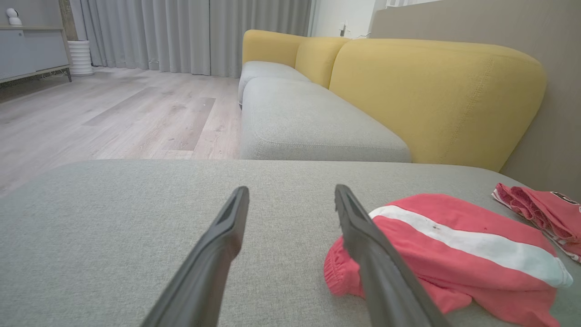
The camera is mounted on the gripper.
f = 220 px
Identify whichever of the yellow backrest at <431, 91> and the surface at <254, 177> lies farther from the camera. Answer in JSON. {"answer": "yellow backrest at <431, 91>"}
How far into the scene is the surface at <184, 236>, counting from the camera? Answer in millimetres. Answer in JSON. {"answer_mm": 250}
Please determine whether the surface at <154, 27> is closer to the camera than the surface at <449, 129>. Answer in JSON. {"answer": false}
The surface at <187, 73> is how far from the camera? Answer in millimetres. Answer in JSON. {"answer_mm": 3276}
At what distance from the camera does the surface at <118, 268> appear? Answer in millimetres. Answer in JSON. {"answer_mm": 209}
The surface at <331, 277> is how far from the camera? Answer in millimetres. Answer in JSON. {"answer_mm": 198}
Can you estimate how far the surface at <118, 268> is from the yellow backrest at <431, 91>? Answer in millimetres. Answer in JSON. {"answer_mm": 906}
